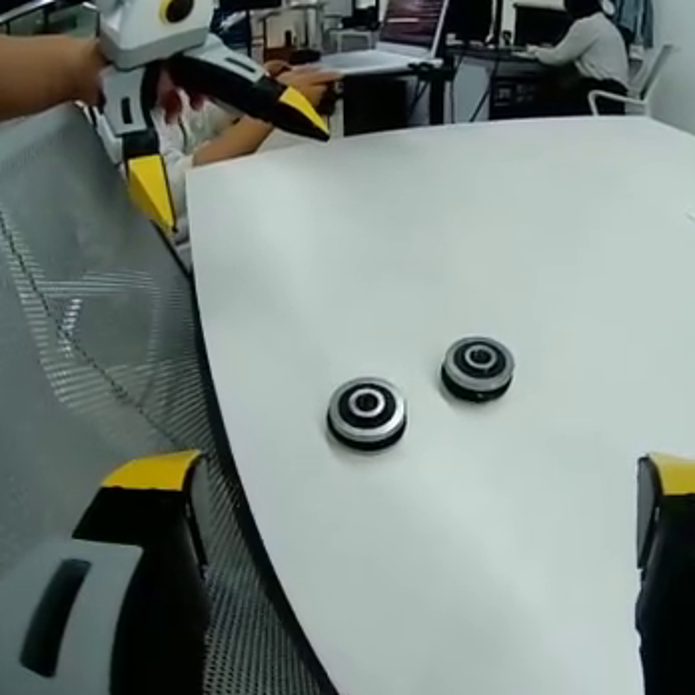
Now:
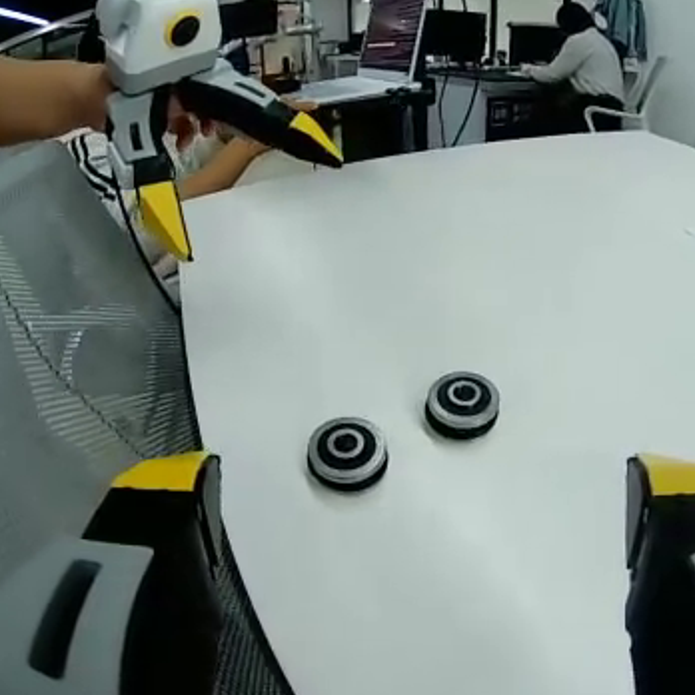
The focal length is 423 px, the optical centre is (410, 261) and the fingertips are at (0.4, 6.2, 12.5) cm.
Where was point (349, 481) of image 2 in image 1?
[369, 440]
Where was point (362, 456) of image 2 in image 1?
[382, 415]
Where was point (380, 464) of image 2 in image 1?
[399, 424]
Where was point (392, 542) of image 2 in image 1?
[407, 506]
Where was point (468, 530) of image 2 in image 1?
[484, 491]
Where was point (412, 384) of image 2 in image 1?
[428, 347]
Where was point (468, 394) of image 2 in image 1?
[484, 358]
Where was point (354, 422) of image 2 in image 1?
[374, 382]
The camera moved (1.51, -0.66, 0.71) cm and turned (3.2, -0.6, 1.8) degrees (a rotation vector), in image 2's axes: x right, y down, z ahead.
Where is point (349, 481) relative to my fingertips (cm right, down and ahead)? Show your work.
In image 1: (369, 440)
Lens distortion: too large to triangulate
Depth ≈ 18.7 cm
Right of the camera ≈ -3.0 cm
Down from the camera ≈ 10.8 cm
From the fingertips = (right, down, depth) - fingertips = (-3.0, 10.8, 18.7) - (0.4, 6.2, 12.5) = (-3.4, 4.6, 6.2) cm
If I closed now, would that point be between the fingertips? no
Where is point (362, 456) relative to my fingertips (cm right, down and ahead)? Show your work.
In image 1: (382, 415)
Lens distortion: too large to triangulate
Depth ≈ 19.7 cm
Right of the camera ≈ -2.4 cm
Down from the camera ≈ 9.9 cm
From the fingertips = (right, down, depth) - fingertips = (-2.4, 9.9, 19.7) - (0.4, 6.2, 12.5) = (-2.8, 3.7, 7.2) cm
If I closed now, would that point be between the fingertips? no
